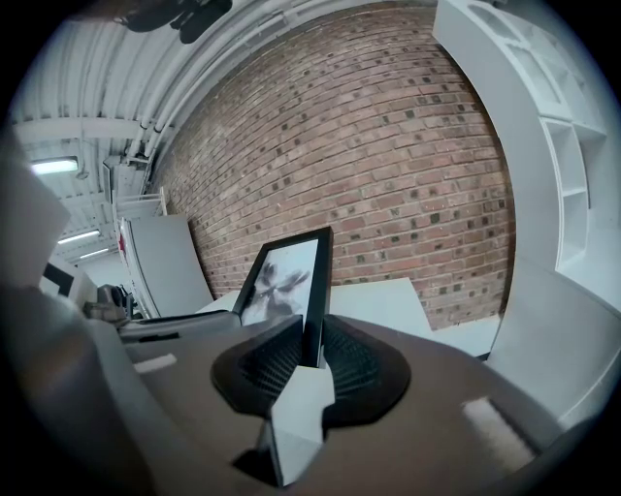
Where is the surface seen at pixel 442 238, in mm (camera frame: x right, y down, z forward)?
(561, -28, 508)

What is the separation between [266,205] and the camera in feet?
2.587

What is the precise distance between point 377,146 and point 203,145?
128.4cm

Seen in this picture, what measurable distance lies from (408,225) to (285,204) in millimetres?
590

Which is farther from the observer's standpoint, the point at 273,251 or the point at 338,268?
the point at 338,268

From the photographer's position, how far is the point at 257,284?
0.160 meters

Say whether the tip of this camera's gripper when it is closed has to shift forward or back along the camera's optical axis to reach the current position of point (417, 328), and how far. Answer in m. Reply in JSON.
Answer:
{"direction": "forward", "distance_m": 0.201}

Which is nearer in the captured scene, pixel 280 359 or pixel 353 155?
pixel 280 359

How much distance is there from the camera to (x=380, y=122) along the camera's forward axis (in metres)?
0.486

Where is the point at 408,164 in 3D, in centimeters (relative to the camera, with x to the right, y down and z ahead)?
(39.3, -33.5, 49.6)

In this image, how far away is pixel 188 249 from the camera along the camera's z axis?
1.048 meters

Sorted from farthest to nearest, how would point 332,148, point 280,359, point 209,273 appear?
point 209,273, point 332,148, point 280,359

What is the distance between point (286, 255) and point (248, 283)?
5.7cm

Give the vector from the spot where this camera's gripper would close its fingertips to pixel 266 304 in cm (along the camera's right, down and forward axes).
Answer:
(-4.1, 0.9, 3.5)

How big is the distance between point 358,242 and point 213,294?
1.444m

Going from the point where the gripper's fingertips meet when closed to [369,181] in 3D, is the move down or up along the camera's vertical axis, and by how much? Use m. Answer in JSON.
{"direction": "up", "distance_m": 0.325}

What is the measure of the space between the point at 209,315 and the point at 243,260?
95.4 centimetres

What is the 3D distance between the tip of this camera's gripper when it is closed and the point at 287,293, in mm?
39

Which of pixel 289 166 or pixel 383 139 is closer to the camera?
pixel 383 139

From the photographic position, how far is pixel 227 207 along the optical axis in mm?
913

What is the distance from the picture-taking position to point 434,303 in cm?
57.1

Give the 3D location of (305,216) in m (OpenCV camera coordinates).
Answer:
(-0.037, -0.144, 0.720)

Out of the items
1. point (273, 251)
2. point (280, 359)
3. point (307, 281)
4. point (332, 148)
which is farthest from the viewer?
point (332, 148)

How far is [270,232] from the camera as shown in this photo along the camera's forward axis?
821 millimetres

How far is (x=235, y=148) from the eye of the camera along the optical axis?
0.780 m

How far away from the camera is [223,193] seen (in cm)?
89.6

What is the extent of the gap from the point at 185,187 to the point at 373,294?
1.726 metres
